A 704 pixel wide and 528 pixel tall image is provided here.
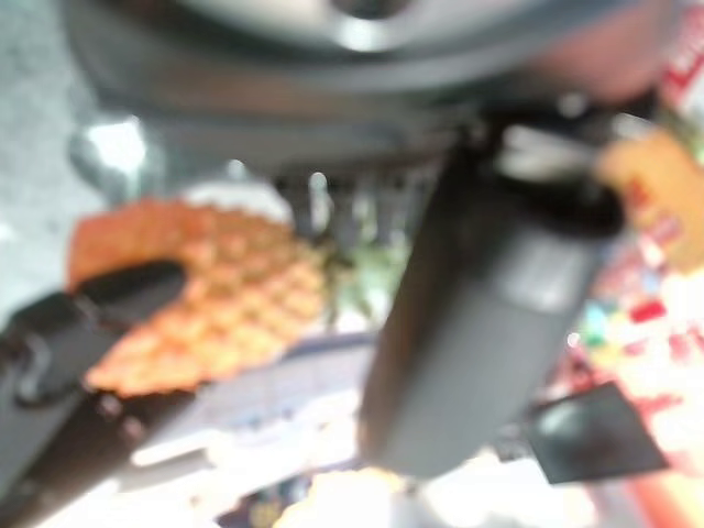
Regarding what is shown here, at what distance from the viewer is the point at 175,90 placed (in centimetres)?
4.9

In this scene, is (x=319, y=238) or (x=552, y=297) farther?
(x=319, y=238)

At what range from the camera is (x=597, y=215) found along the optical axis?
49mm

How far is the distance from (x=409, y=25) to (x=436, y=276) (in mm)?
37

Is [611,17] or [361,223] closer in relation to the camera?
[611,17]

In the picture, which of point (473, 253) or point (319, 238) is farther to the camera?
point (319, 238)

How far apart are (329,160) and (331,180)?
0.052m

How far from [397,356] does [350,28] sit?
0.196ft

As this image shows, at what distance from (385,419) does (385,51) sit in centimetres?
8.0

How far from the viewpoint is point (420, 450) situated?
0.277 ft

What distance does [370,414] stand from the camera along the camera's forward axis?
9.3 cm

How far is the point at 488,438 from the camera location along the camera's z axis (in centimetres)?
7.8

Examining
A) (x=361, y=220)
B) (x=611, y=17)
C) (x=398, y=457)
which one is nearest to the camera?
(x=611, y=17)

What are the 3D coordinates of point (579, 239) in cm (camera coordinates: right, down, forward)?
(3.0, -0.5, 4.8)

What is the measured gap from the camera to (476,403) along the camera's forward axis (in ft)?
0.227

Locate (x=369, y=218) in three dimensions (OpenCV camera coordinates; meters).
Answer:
(0.000, -0.030, 0.169)

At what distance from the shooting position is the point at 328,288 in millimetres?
193

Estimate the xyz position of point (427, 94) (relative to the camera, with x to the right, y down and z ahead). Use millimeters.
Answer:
(8, -25, 46)

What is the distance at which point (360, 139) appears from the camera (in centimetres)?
6.0

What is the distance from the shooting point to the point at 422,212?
0.066 metres

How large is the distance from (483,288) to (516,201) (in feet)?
0.047

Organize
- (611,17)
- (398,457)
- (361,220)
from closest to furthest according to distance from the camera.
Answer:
(611,17), (398,457), (361,220)

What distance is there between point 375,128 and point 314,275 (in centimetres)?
13.6
